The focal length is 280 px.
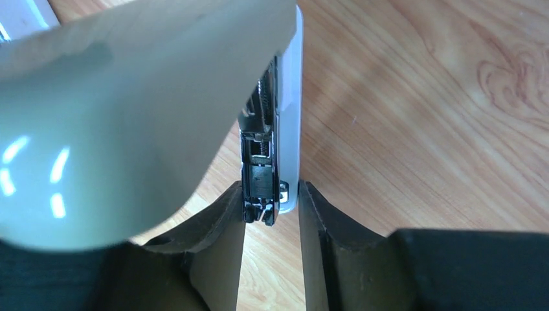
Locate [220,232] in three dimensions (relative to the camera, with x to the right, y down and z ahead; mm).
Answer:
(-15, 23, 80)

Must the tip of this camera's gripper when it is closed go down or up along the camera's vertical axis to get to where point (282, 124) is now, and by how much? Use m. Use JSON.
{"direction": "up", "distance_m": 0.031}

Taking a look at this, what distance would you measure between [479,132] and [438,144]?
0.017 meters

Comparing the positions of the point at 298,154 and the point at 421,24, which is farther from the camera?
the point at 298,154

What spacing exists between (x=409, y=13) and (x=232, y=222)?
0.352 feet

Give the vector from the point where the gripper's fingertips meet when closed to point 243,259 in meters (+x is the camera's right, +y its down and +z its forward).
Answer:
(-0.013, 0.053, 0.038)

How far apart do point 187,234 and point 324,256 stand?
0.122ft

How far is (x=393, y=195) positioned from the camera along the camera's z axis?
14.3 centimetres

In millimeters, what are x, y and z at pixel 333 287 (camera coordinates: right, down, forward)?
(13, 29, 60)

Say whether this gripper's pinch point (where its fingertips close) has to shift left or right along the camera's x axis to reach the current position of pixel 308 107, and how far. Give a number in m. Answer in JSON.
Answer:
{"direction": "right", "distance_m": 0.024}

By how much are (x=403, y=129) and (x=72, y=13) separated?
0.178m

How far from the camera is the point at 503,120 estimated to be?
0.386 ft

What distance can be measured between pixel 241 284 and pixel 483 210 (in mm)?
155

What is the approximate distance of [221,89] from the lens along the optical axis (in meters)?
0.067

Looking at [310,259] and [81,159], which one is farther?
[310,259]

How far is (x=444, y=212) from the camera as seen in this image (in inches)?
5.53

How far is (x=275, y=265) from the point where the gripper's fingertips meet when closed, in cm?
6.5

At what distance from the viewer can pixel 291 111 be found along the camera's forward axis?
0.404 ft

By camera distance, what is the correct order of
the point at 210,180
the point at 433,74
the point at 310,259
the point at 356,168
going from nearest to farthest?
1. the point at 310,259
2. the point at 433,74
3. the point at 356,168
4. the point at 210,180

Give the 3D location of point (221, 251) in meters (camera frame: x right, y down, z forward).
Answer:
(-0.015, 0.028, 0.081)

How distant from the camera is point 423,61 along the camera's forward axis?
11.6 centimetres

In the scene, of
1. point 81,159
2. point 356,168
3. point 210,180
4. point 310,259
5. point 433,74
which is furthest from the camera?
point 210,180

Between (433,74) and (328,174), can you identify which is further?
(328,174)

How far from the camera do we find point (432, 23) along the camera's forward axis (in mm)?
110

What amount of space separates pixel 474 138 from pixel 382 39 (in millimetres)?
61

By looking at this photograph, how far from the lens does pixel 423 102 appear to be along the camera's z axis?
0.122 meters

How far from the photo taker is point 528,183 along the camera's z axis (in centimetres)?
12.5
